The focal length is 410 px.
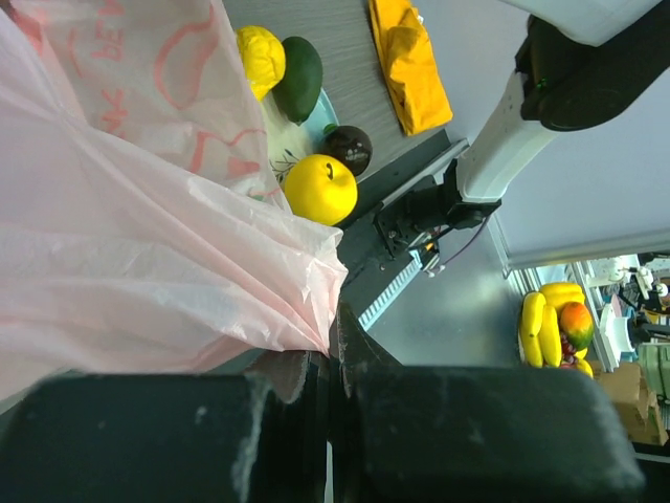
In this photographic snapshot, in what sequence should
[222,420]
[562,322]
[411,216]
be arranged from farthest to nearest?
[562,322] → [411,216] → [222,420]

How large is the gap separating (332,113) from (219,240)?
0.494 metres

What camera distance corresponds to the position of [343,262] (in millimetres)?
534

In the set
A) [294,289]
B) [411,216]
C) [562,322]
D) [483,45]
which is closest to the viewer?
[294,289]

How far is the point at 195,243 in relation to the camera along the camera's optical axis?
0.089 metres

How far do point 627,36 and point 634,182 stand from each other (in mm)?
558

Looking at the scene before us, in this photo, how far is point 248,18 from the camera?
1.593 feet

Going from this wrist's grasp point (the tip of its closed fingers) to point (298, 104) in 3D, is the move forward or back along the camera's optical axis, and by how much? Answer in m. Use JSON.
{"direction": "forward", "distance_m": 0.311}

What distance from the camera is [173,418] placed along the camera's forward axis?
3.2 centimetres

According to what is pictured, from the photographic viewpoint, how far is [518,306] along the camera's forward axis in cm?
93.7

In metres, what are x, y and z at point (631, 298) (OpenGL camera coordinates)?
(0.969, -0.145, -1.332)

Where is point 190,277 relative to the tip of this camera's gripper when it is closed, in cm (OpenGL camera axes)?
(-2.8, 1.3, 6.1)

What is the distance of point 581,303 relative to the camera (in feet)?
2.927

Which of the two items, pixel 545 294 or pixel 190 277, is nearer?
pixel 190 277

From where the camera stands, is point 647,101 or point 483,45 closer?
point 647,101

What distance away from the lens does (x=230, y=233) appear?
0.088 metres

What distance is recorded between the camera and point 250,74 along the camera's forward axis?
0.409 meters

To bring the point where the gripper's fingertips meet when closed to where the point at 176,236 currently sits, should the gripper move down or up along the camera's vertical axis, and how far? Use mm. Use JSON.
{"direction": "up", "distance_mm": 22}

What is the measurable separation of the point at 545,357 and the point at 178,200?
868mm

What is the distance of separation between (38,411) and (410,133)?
0.704 m

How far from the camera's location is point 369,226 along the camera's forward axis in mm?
586

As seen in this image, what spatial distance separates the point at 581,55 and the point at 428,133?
471 mm

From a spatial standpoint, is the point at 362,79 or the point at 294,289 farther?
the point at 362,79

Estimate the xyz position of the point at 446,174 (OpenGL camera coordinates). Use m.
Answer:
(0.158, 0.113, -0.588)

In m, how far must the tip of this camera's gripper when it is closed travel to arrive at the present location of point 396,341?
0.460

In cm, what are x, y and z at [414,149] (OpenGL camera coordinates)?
(14.2, 19.0, -74.9)
